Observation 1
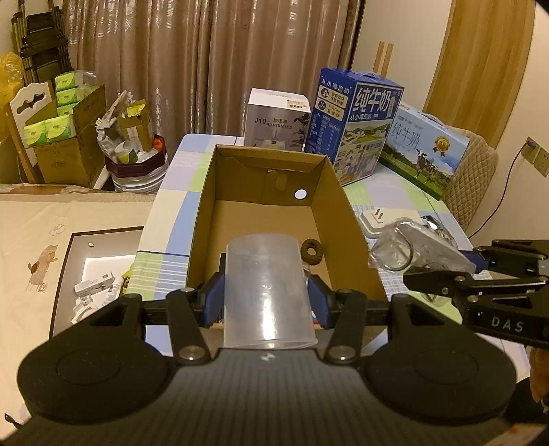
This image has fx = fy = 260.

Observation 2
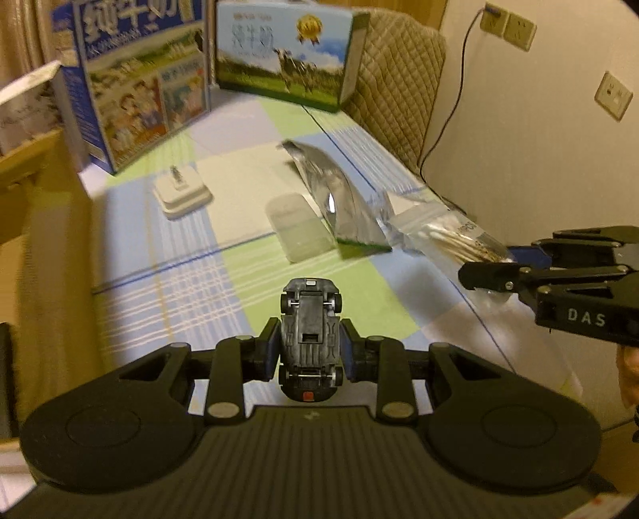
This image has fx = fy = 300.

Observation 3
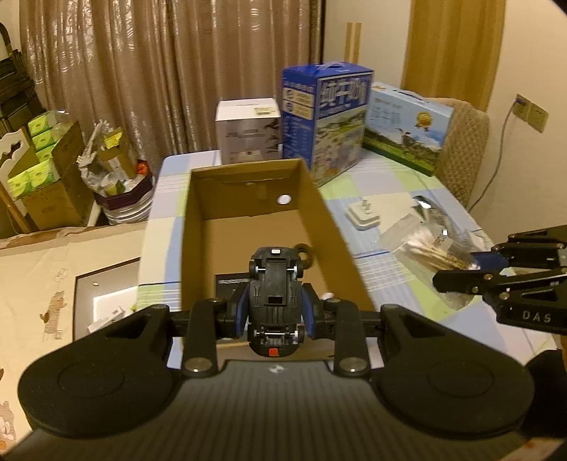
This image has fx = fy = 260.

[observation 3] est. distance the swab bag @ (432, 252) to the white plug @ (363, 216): 36.2 cm
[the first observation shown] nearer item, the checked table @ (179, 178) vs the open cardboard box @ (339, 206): the open cardboard box
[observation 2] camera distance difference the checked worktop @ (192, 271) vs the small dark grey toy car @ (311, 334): 15.7 cm
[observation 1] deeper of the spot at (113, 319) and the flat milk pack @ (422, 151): the flat milk pack @ (422, 151)
